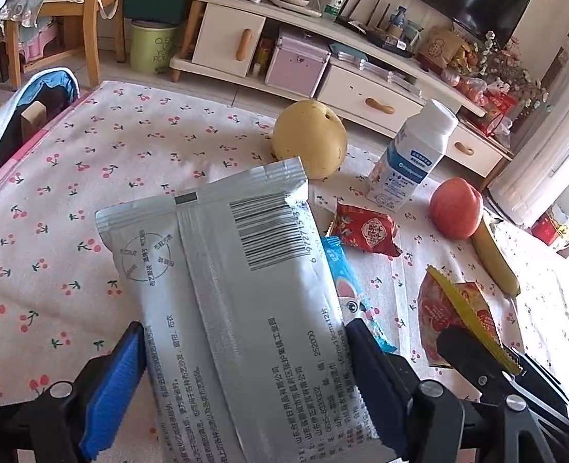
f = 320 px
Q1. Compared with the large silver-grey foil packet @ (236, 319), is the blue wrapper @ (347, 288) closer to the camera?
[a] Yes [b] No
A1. [b]

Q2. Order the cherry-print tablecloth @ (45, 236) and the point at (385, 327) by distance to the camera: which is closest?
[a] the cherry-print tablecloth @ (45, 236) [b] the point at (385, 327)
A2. [a]

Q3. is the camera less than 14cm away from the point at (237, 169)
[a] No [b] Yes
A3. [a]

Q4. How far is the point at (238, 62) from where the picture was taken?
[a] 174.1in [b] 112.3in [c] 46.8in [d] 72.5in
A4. [c]

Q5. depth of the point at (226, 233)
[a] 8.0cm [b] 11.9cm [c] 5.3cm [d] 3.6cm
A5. [b]

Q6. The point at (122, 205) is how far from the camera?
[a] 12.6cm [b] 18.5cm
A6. [a]

